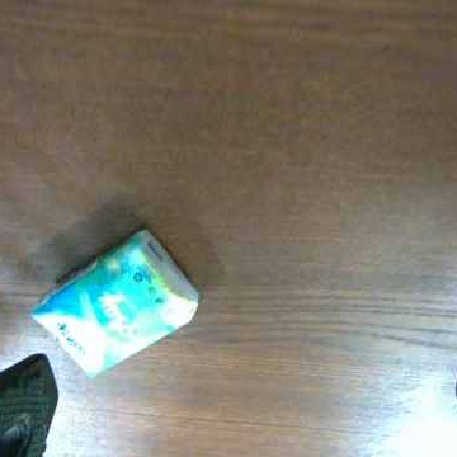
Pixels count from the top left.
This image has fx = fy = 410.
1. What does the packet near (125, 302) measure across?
2 inches
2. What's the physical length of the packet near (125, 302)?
3 inches
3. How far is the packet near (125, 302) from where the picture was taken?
8 inches
